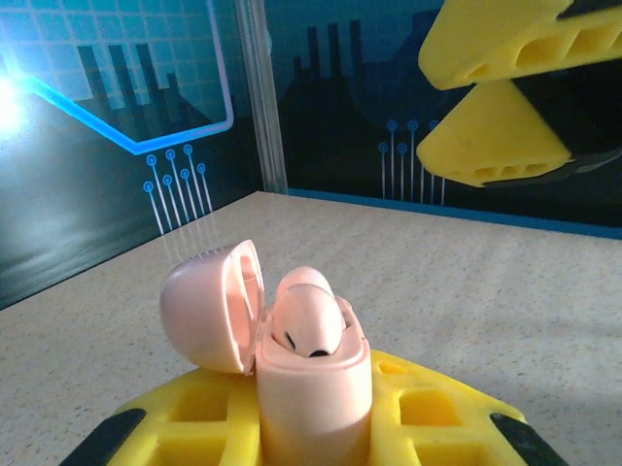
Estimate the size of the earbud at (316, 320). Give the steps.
True span ≈ 1.3 cm
Edges: (272, 320), (342, 320)
Apparent span = 342 − 272 = 70 px
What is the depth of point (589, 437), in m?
0.244
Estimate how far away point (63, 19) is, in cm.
48.4
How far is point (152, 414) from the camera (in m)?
0.061
